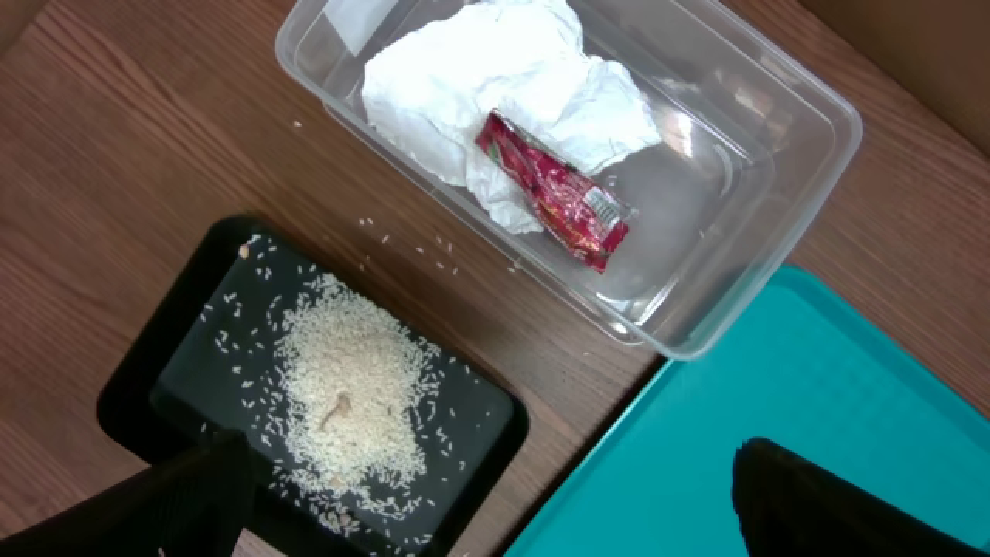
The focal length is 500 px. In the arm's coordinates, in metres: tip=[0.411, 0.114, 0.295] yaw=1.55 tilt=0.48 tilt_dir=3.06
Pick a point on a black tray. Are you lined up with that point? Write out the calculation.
Black tray: pixel (174, 393)
Going straight down, the gripper lands at: (485, 332)
Error right in the picture ≈ -0.245 m
Error up in the picture ≈ -0.052 m
Picture right, in the arm's axes = (cos(yaw), sin(yaw)) = (cos(1.55), sin(1.55)) = (0.021, 1.000)
Picture up, in the arm's axes = (-sin(yaw), cos(yaw)) = (-1.000, 0.021)
Move = error right × picture right + error up × picture up = -0.245 × (0.021, 1.000) + (-0.052) × (-1.000, 0.021) = (0.047, -0.246) m
Target = tip + move = (0.411, 0.114) + (0.047, -0.246) = (0.458, -0.132) m
Length of the move = √(0.047² + (-0.246)²) = 0.250 m
Lined up (within 0.02 m)? 0.250 ≥ 0.02, so no
